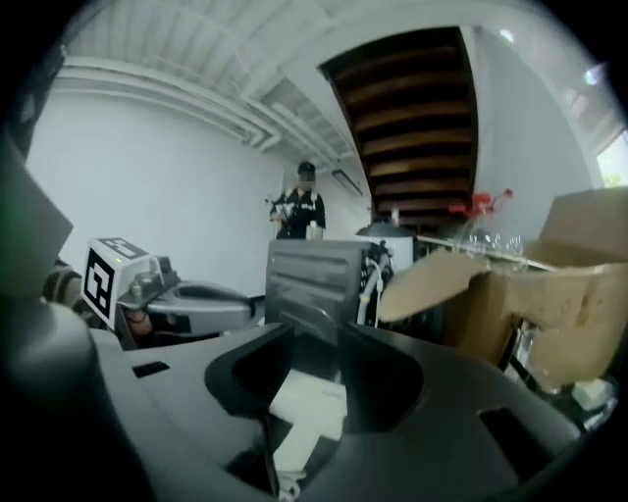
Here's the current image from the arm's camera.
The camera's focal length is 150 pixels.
[INFO] farther one between the spot at column 185, row 283 and the spot at column 305, row 117: spot at column 305, row 117
[INFO] estimated depth of the spot at column 196, row 260 (metres): 1.49
[INFO] the spot at column 388, row 196 depth estimate (metres): 1.86
[INFO] range to the spot at column 232, row 276 (metres): 1.88
[INFO] camera-nearest of the spot at column 263, row 158 and the spot at column 189, row 200: spot at column 189, row 200
[INFO] spatial distance the spot at column 305, row 117 to the spot at column 388, row 196 (metres): 1.50
